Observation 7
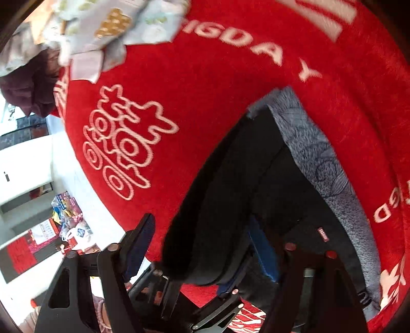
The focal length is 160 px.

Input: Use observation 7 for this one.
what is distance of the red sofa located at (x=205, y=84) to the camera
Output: The red sofa located at (x=205, y=84) has a depth from the camera of 134 millimetres.
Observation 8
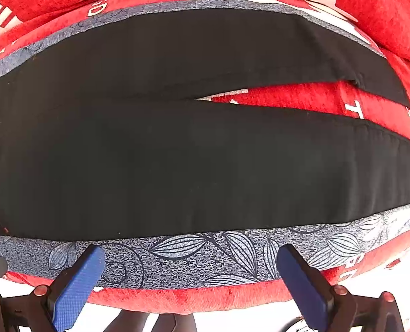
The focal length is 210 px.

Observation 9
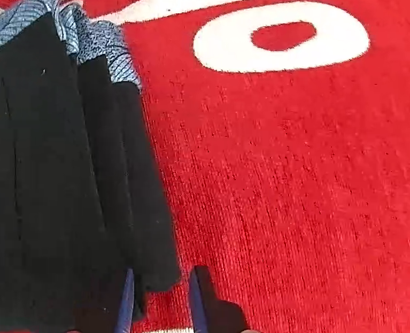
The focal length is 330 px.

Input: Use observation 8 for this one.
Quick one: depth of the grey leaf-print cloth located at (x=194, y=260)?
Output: The grey leaf-print cloth located at (x=194, y=260) sits 172 millimetres from the camera.
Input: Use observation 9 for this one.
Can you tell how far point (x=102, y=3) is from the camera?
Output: Point (x=102, y=3) is at a depth of 238 millimetres.
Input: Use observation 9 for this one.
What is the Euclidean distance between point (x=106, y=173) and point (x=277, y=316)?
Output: A straight line from point (x=106, y=173) to point (x=277, y=316) would be 120 millimetres long.
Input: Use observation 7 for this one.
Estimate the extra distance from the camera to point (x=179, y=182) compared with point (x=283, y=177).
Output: Seen from the camera, point (x=179, y=182) lies further off than point (x=283, y=177) by about 50 millimetres.
